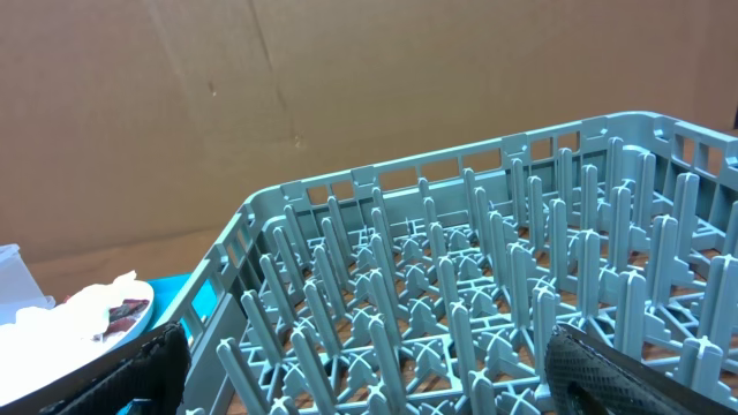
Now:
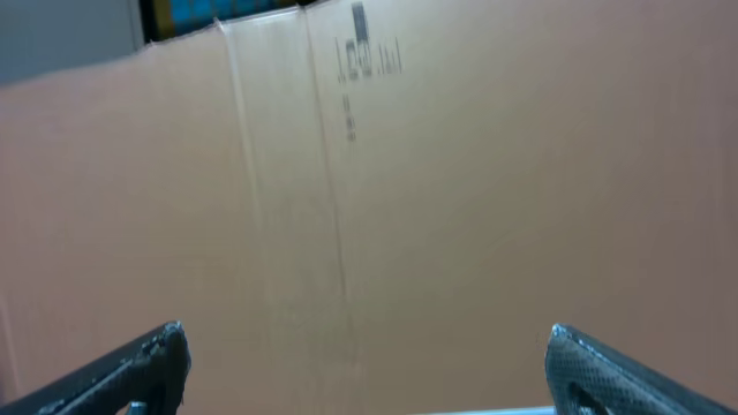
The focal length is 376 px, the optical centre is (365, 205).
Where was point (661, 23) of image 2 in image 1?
out of view
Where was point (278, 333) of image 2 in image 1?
[200, 122]
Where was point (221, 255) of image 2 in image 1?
[104, 31]
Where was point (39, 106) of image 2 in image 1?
out of view
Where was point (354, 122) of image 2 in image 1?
out of view
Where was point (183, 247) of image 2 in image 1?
[50, 25]
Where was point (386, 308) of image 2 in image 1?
[318, 75]
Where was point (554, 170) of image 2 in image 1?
out of view
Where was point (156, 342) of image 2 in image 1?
on the gripper
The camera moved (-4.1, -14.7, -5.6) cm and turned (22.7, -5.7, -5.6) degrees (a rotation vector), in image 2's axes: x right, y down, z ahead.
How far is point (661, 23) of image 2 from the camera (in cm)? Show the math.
Same point in image 1: out of view, so can't triangulate
Depth ≈ 53.7 cm
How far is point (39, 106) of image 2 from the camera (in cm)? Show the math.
Same point in image 1: out of view, so can't triangulate
Depth ≈ 75.7 cm
